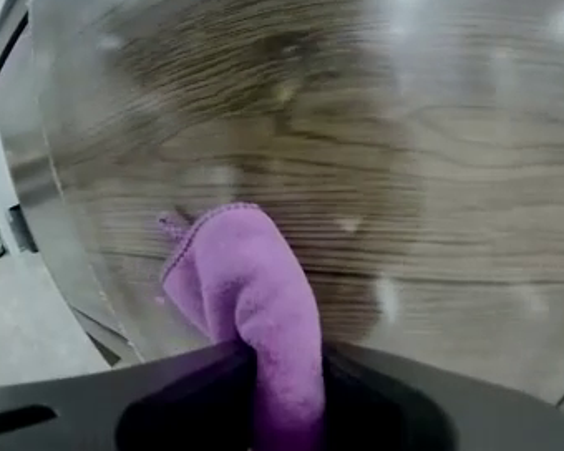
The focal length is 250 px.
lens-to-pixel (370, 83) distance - 7.4 cm.
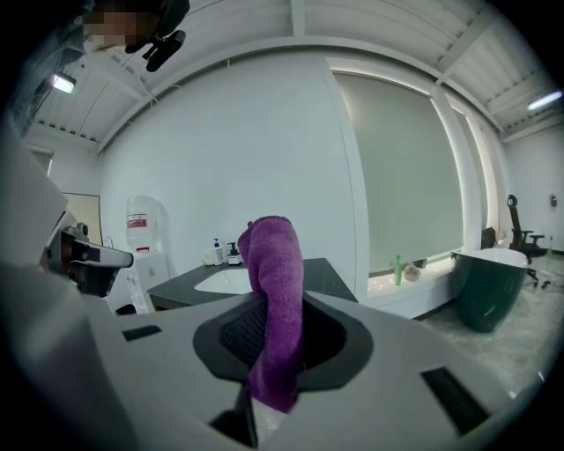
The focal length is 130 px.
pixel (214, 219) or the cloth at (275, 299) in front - The cloth at (275, 299).
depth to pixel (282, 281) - 9.0 cm.
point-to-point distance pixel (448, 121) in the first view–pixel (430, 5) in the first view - 3.9 cm.
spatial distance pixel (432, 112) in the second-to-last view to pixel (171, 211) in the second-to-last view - 12.6 cm.
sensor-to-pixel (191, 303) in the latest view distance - 36.7 cm.
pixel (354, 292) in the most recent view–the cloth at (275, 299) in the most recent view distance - 94.4 cm.
